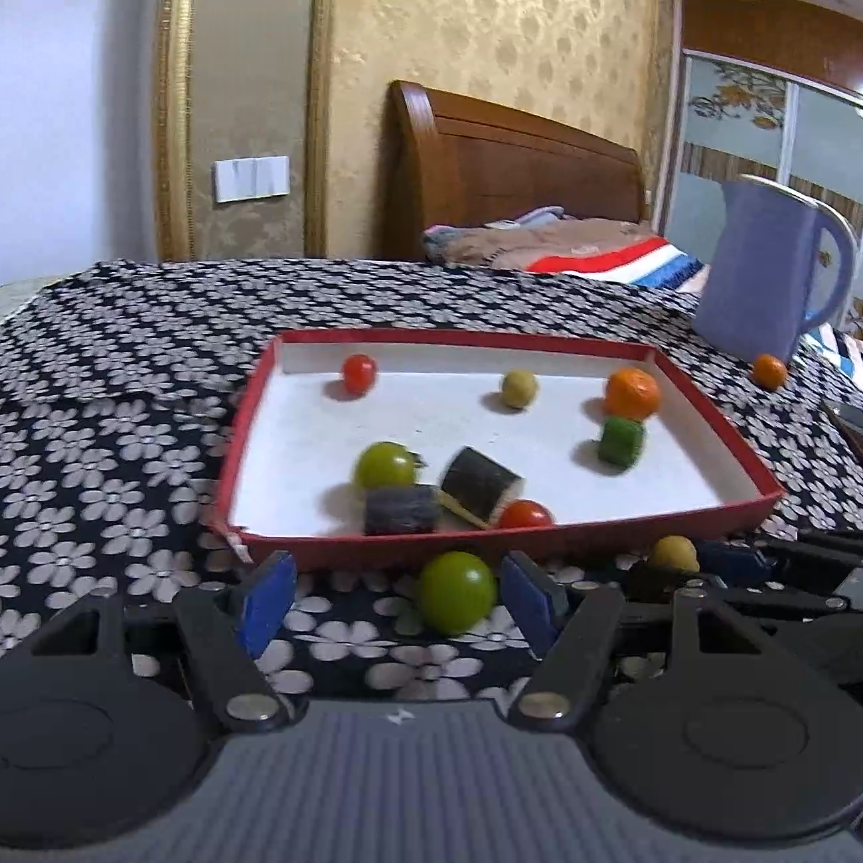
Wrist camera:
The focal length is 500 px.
**Would you mind estimating how wide the green tomato at pixel (457, 585) is?**
3.4 cm

**Compute the depth of the green tomato at pixel (457, 585) in camera coordinates.**
19.3 cm

**Looking at this photo, what's the depth of the red tomato at pixel (358, 370)?**
33.7 cm

**what is distance between the red tomato at pixel (358, 370) and the red-rimmed white tray at pixel (701, 483)**
25.2 cm

